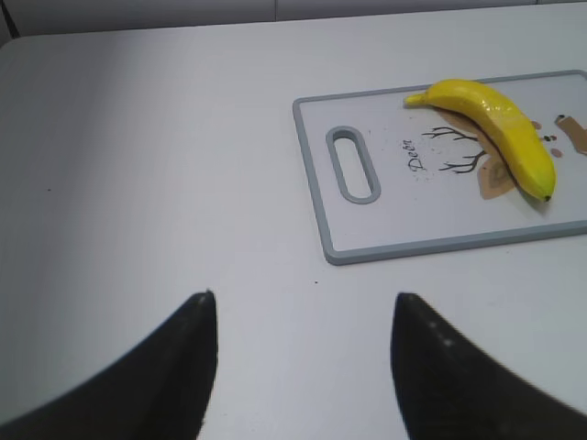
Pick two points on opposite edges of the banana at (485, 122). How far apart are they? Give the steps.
Physical span ≈ 16.1 cm
Edge pixels: (433, 85), (555, 172)
Apparent span = √((555 − 433)² + (172 − 85)²) = 150 px
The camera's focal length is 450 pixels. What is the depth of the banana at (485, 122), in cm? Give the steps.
Distance from the camera = focal length × physical span / apparent span = 450 × 16.1 / 150 = 48.3 cm
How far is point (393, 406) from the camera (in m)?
0.32
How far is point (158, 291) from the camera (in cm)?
37.9
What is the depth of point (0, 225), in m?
0.42
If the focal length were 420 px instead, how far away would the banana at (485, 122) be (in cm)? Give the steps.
Distance from the camera = focal length × physical span / apparent span = 420 × 16.1 / 150 = 45.1 cm
